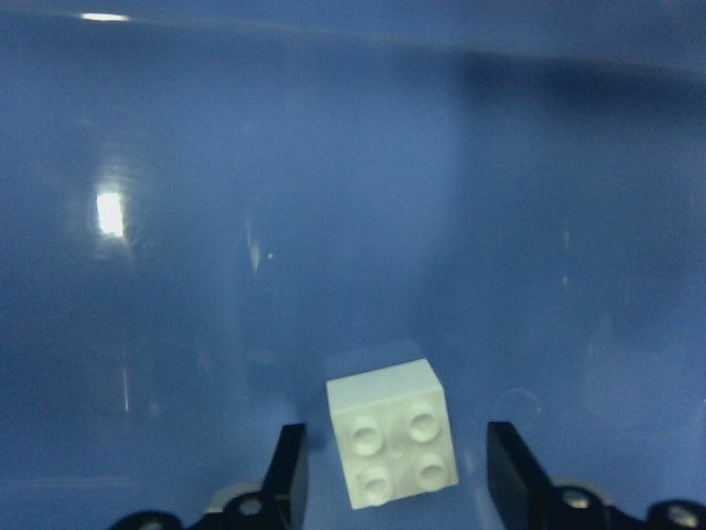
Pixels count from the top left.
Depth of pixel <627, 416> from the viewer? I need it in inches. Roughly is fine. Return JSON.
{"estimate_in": 7}

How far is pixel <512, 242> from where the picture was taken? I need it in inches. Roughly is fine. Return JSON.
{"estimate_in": 6}

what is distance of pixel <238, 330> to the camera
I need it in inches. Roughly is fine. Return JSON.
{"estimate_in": 6}

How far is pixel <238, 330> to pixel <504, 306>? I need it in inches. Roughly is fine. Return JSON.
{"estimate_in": 3}

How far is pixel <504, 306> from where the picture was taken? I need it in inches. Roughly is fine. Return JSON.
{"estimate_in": 6}

